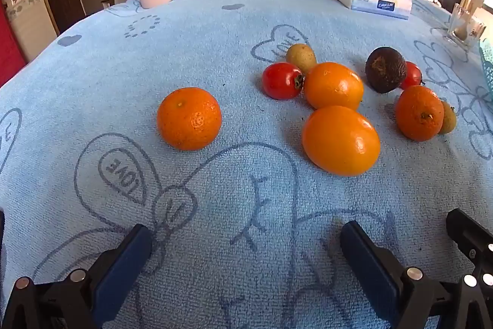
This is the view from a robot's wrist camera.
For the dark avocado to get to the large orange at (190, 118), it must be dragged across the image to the left.
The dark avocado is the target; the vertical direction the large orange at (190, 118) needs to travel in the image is up.
